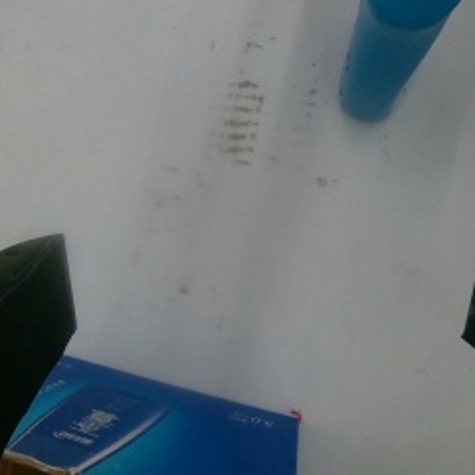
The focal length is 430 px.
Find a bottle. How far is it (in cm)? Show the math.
Pixel: (386, 54)
Edge pixels: (354, 26), (416, 65)
Size in pixels = sqrt((416 - 354)**2 + (65 - 26)**2) = 73 px
Real size ~ 4.2 cm
Distance from the camera = focal length * real size / size in pixels = 430 * 4.2 / 73 = 24.7 cm
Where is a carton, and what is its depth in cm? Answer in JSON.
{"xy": [153, 424], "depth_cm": 27.6}
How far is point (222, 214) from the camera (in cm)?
35.6
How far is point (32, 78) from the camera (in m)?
0.39
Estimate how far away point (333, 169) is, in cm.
34.3
